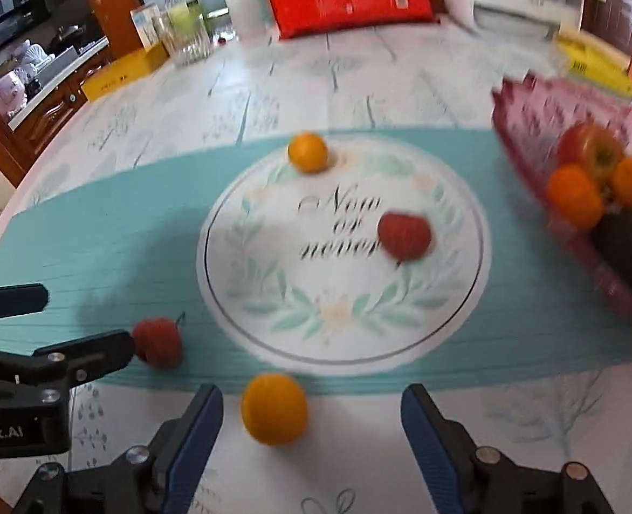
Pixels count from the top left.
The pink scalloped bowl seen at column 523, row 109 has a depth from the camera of 20.3 centimetres.
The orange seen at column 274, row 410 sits 13.3 centimetres from the camera.
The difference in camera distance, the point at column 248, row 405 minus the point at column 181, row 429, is 5.6 centimetres.
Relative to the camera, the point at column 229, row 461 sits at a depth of 14.4 centimetres.
